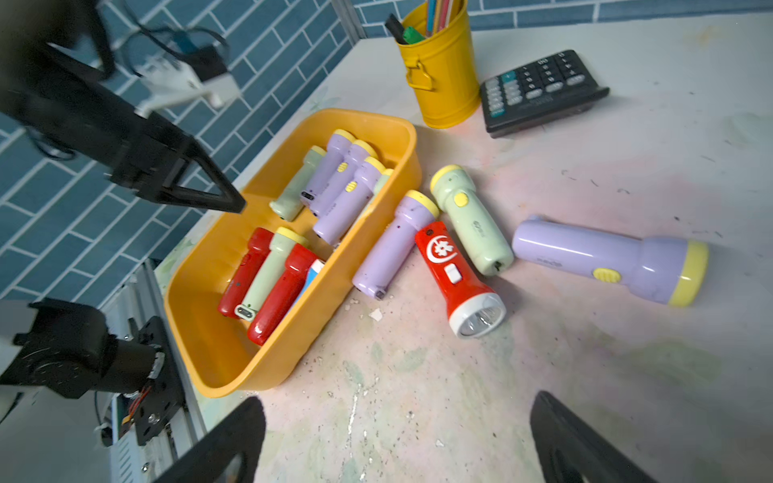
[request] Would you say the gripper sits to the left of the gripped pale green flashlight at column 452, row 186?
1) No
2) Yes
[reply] 2) Yes
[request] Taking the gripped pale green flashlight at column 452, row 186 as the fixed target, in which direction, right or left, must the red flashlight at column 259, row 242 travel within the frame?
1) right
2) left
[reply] 1) right
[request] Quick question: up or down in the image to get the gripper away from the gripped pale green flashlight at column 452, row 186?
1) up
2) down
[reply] 2) down
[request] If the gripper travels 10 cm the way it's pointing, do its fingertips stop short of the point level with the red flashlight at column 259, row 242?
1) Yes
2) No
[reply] 1) Yes
